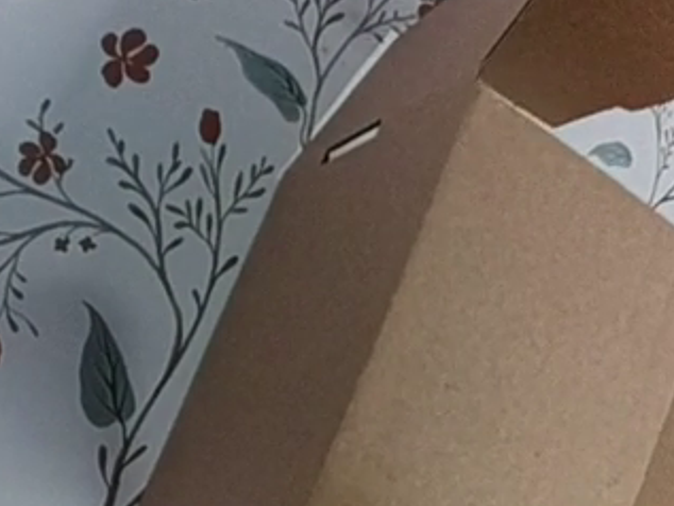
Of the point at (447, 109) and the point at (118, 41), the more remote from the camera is the point at (118, 41).
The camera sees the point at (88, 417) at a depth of 17.5cm.
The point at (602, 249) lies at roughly 11.3cm from the camera.
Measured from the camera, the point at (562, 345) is 10.9cm away.
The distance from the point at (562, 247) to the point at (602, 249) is 0.9cm.
